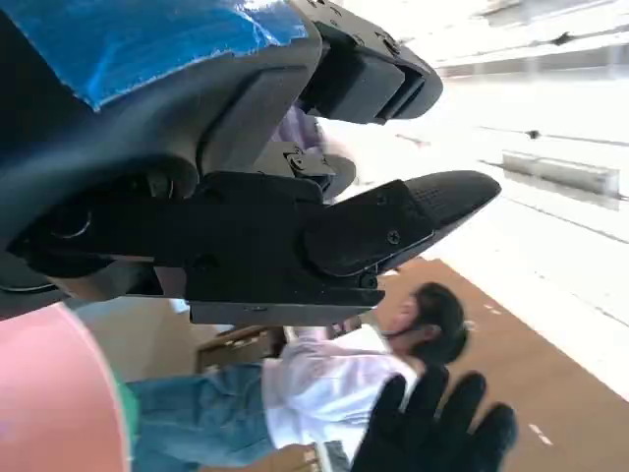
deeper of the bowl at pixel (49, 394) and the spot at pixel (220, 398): the spot at pixel (220, 398)
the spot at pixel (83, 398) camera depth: 298 millimetres
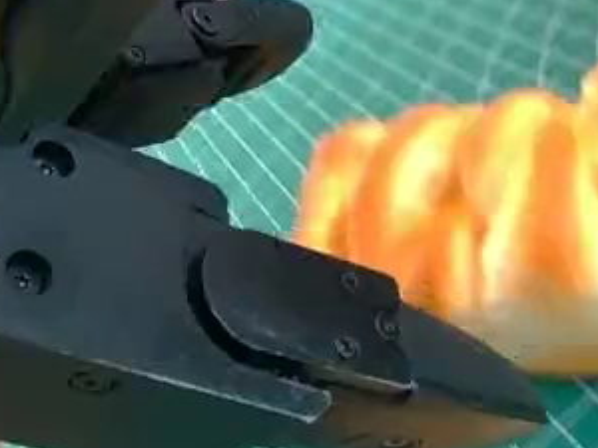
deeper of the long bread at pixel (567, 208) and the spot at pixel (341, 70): the spot at pixel (341, 70)
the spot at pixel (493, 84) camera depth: 235 millimetres
